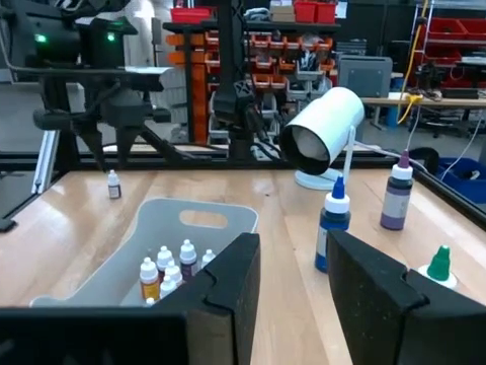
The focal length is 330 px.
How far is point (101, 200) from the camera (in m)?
0.53
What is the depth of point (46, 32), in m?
0.36
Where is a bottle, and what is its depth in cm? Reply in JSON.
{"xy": [335, 212], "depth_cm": 35.1}
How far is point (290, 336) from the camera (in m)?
0.29
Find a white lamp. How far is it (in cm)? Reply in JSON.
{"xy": [317, 133], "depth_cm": 51.0}
